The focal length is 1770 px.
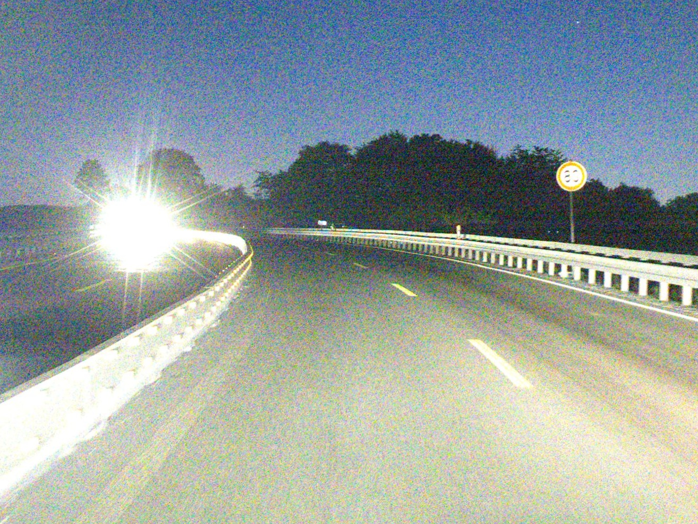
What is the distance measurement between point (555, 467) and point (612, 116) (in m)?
34.7

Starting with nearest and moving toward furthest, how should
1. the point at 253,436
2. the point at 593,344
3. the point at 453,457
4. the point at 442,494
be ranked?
1. the point at 442,494
2. the point at 453,457
3. the point at 253,436
4. the point at 593,344

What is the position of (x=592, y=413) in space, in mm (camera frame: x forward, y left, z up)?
(13726, -1887, -1169)

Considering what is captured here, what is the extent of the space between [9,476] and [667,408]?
6412mm

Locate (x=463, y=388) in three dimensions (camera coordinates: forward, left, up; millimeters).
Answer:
(15488, -1004, -1098)

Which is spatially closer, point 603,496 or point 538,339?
point 603,496

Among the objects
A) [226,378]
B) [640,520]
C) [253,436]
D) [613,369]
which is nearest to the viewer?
[640,520]

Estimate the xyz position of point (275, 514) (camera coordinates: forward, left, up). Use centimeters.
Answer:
(913, 38, -129)

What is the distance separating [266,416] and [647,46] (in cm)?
3284

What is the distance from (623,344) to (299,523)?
1239 cm

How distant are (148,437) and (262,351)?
7.17 meters

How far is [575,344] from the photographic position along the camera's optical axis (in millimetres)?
20654

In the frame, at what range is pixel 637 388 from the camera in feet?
51.2

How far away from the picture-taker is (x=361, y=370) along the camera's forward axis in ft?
56.3

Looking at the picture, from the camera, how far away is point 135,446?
1161 centimetres

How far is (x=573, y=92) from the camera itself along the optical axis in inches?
1764

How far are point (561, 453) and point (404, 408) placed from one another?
266 cm

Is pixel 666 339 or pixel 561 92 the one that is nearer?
pixel 666 339

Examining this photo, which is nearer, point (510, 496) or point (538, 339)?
point (510, 496)

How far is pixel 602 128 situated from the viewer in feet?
147

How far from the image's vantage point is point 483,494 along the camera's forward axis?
380 inches

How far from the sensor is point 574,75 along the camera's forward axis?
44.6m

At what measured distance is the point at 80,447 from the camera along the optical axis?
442 inches
